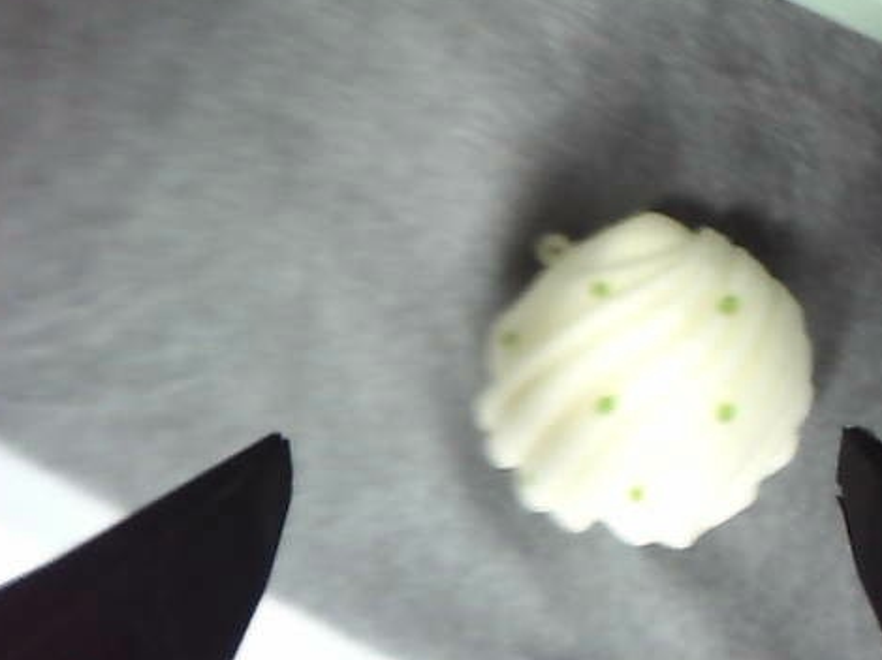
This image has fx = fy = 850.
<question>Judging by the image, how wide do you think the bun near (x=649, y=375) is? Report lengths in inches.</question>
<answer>2.2 inches</answer>
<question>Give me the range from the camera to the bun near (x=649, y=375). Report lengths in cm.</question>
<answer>13.5 centimeters.</answer>
